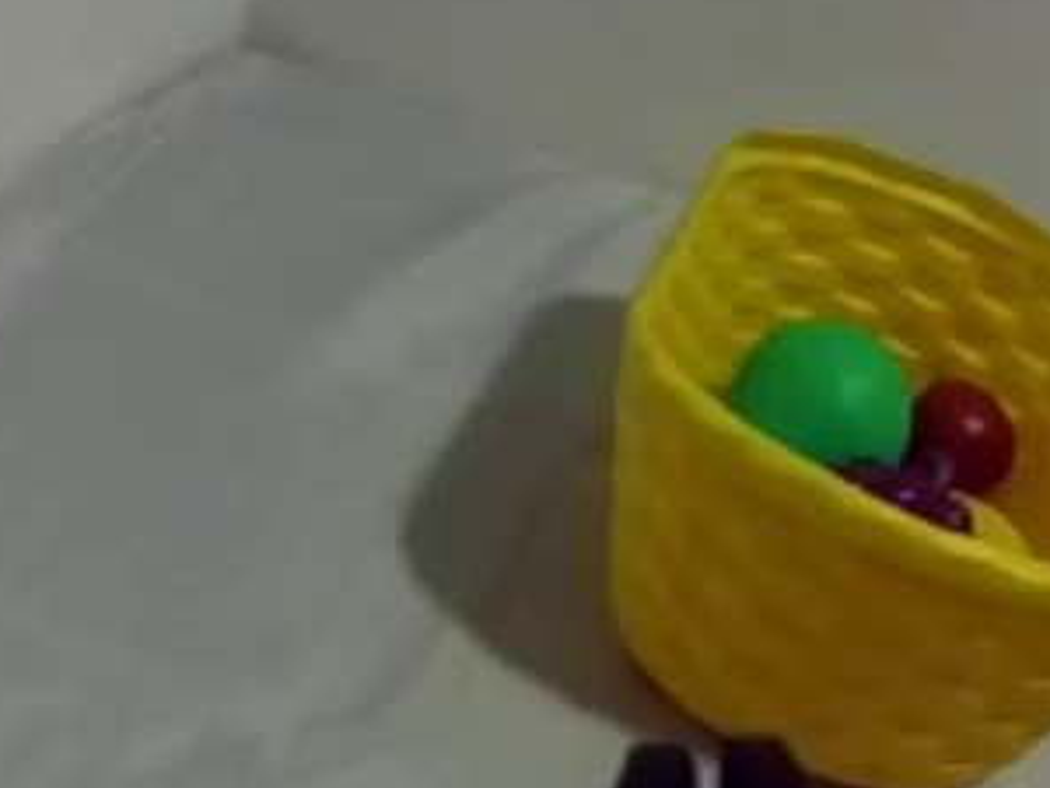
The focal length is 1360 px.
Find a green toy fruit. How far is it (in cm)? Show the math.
Location: (817, 386)
Opposite edges: (749, 350), (909, 430)
Size in pixels = √((909 - 749)² + (430 - 350)²) = 179 px
Physical size ≈ 6.3 cm
Depth = focal length · physical size / size in pixels = 1360 · 6.3 / 179 = 47.9 cm
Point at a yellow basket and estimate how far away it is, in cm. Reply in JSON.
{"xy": [852, 632], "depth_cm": 36.4}
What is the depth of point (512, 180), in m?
0.672
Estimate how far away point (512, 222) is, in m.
0.636
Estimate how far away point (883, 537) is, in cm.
33.9
